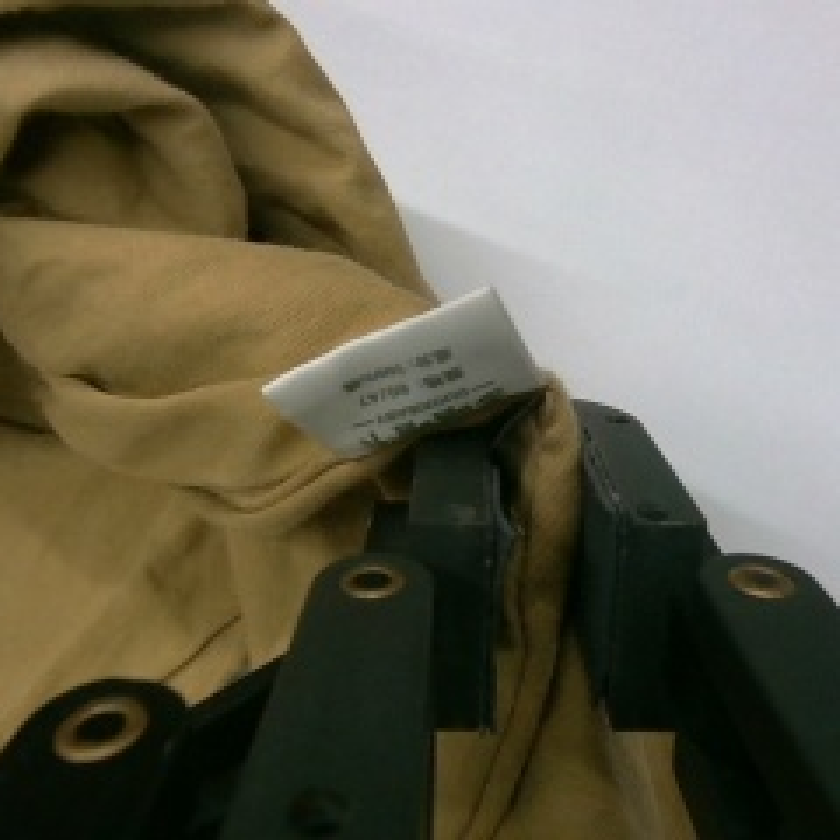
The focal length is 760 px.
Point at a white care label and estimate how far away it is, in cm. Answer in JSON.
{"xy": [407, 390], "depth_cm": 8.9}
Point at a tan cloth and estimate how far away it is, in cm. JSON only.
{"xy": [71, 579], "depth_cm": 11.8}
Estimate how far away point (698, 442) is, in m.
0.152
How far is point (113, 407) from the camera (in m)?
0.098
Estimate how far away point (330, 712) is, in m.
0.054
